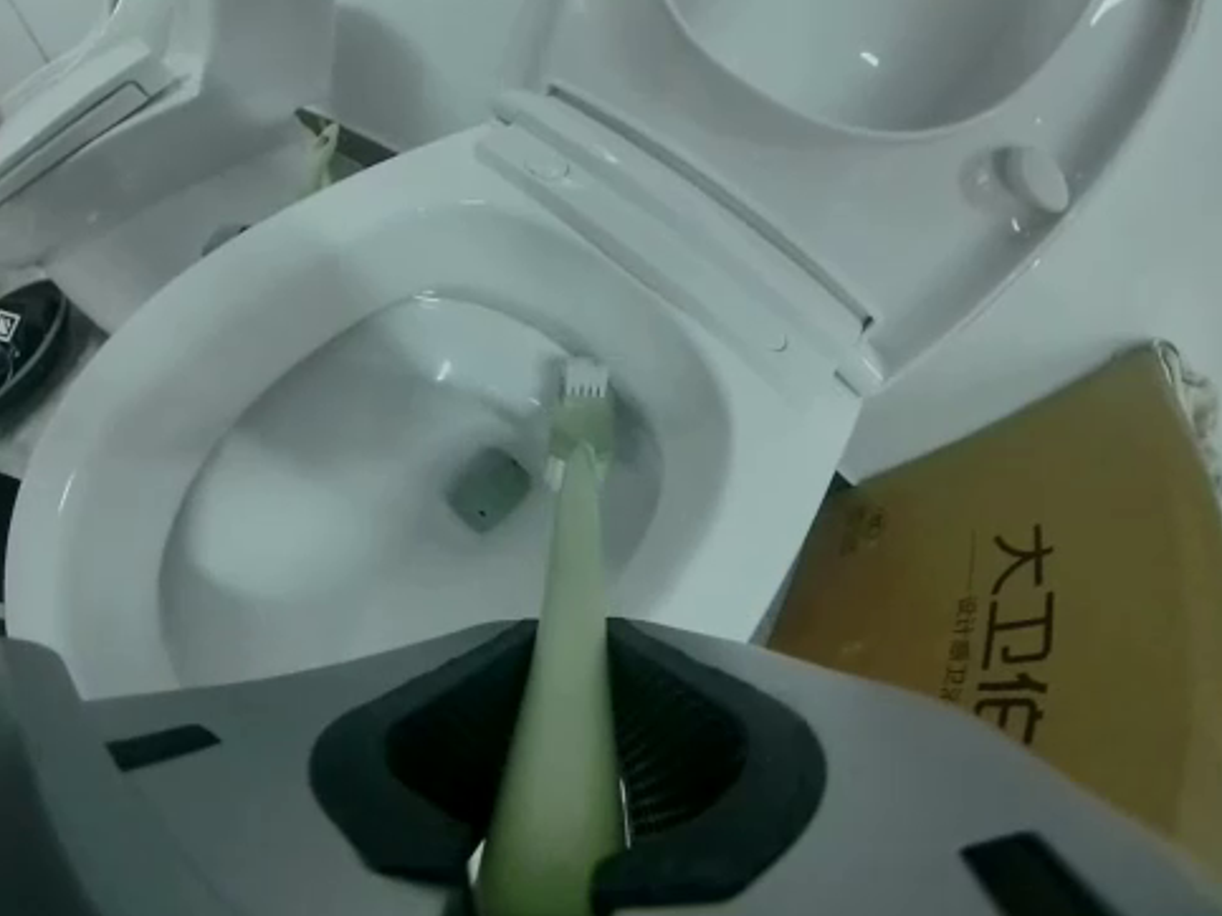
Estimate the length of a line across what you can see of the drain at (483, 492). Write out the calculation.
Actual size ≈ 8.9 cm
Edges: (460, 520), (513, 459)
Apparent size = √((513 - 460)² + (520 - 459)²) = 81 px
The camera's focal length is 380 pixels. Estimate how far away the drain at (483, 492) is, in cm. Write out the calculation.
Distance from the camera = focal length × actual size / apparent size = 380 × 8.9 / 81 = 41.8 cm
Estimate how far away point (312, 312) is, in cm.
20.5
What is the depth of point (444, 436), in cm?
38.0
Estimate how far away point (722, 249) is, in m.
0.227
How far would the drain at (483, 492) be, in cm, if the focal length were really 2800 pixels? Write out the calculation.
Distance from the camera = focal length × actual size / apparent size = 2800 × 8.9 / 81 = 307.7 cm
